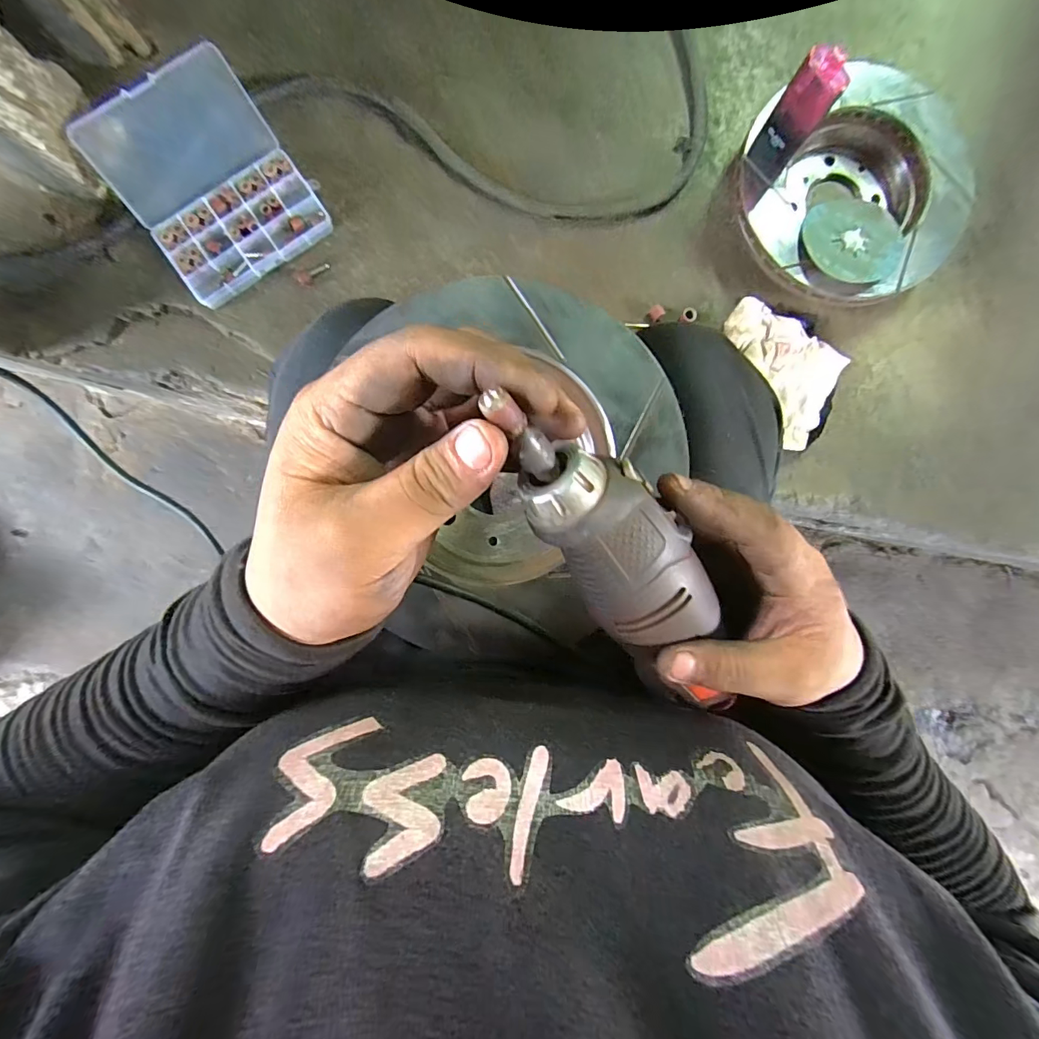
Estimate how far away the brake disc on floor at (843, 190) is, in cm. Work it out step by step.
Endpoints: (837, 46), (837, 303)
Actual size ≈ 29.2 cm
Size in the image = 303 − 46 = 257 px
Focal length ≈ 470 px
Distance from the camera = focal length × actual size ÷ size in the image = 470 × 29.2 ÷ 257 = 53.4 cm
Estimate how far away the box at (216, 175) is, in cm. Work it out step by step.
Endpoints: (135, 84), (267, 274)
Actual size ≈ 25.1 cm
Size in the image = √((267 − 135)² + (274 − 84)²) = 231 px
Distance from the camera = focal length × actual size ÷ size in the image = 470 × 25.1 ÷ 231 = 51.1 cm
